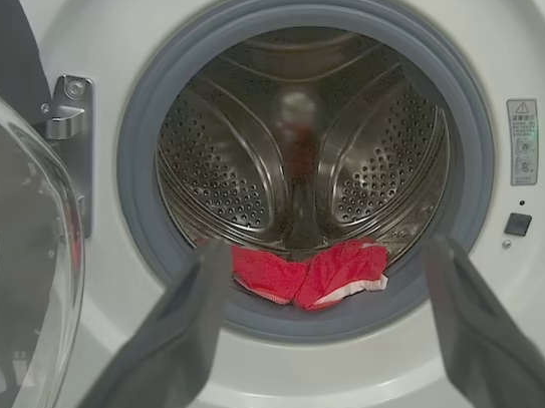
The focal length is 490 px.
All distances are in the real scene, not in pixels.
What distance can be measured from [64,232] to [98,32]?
0.188 metres

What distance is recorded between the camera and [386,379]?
0.515 meters

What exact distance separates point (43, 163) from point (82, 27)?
0.177 meters

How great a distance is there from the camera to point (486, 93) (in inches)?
15.50

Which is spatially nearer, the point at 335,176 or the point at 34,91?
the point at 34,91

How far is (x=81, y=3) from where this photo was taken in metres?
0.372

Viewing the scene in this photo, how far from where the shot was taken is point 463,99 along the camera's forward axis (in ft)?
1.285

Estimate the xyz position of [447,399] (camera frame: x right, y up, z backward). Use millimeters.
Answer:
(182, -204, -505)

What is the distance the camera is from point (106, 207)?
0.450 metres

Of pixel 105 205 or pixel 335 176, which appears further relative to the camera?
pixel 335 176

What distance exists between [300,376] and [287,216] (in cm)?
31.9

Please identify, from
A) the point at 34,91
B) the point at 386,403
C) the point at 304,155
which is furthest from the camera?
the point at 304,155

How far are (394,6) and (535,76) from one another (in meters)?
0.134

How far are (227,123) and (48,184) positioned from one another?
0.500 metres

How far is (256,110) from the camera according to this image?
0.754 meters

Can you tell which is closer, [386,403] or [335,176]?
[386,403]

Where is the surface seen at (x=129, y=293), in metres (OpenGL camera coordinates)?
(-0.133, -0.084, -0.485)

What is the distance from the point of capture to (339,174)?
785 millimetres

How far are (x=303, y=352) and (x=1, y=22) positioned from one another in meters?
0.387

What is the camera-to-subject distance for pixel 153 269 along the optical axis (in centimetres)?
47.2

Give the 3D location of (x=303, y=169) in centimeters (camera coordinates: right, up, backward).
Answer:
(5.1, 5.5, -78.1)

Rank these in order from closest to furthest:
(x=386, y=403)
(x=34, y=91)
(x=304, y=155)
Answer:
(x=34, y=91) < (x=386, y=403) < (x=304, y=155)

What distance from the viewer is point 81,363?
48.8 centimetres
